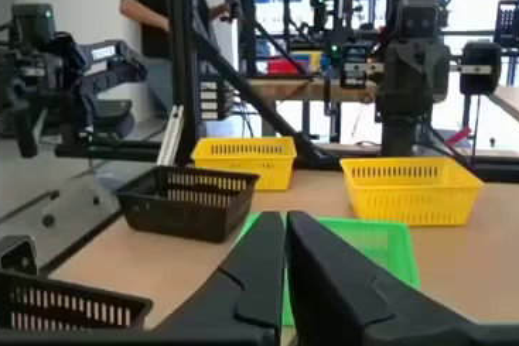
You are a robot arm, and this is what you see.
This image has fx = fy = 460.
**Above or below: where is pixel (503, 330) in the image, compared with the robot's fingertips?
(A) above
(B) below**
B

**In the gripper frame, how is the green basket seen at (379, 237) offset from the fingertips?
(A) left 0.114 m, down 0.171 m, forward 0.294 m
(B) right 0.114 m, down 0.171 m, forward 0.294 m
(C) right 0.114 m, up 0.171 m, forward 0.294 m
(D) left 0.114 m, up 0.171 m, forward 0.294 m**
B

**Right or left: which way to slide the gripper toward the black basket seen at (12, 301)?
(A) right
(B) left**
B

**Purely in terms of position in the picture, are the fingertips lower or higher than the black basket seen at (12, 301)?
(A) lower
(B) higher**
B

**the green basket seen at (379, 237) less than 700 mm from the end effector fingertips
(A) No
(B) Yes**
B

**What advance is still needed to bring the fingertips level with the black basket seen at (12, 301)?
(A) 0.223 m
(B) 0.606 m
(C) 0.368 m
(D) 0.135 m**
A

